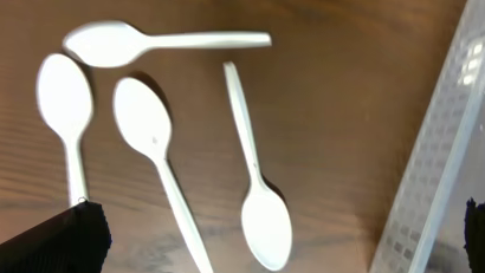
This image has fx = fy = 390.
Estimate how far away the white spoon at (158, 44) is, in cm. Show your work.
Real span: about 17.0 cm
Endpoints: (64, 44), (270, 44)
Span in pixels = 270 - 64 = 206 px
Distance = focal length * real span / span in pixels = 390 * 17.0 / 206 = 32.2 cm
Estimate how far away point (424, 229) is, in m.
0.247
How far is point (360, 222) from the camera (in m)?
0.324
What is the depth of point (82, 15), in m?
0.320
